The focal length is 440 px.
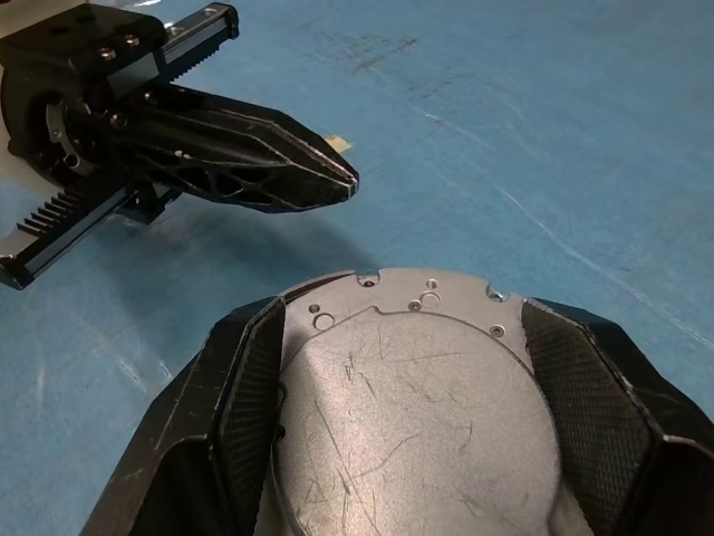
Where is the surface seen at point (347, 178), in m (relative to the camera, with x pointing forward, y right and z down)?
(0.122, -0.001, -0.025)

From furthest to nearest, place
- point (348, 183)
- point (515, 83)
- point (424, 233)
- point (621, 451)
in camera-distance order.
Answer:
point (515, 83)
point (424, 233)
point (348, 183)
point (621, 451)

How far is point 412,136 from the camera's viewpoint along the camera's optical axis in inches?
8.69

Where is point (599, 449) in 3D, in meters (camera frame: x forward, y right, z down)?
(0.070, 0.040, 0.029)

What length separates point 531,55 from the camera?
255 mm

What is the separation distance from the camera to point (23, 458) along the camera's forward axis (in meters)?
0.141

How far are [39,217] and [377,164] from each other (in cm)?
13.7

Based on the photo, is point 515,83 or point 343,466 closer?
point 343,466

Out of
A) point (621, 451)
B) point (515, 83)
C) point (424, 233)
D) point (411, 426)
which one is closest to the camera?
point (621, 451)

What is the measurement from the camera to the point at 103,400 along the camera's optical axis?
0.493ft

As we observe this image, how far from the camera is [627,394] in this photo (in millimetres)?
65

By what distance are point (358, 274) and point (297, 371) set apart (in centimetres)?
3.3

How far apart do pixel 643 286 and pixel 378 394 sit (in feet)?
0.383

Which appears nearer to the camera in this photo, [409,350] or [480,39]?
[409,350]

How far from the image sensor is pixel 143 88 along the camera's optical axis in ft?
0.440

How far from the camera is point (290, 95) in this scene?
0.859 ft

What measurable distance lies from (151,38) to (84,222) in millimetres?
59

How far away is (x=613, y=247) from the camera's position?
164 mm

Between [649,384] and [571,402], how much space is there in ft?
0.052

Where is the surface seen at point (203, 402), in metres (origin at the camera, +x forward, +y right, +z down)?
(0.065, -0.022, 0.020)

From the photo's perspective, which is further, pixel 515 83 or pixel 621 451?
pixel 515 83

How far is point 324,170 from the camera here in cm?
12.1

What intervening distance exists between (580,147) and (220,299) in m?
0.172
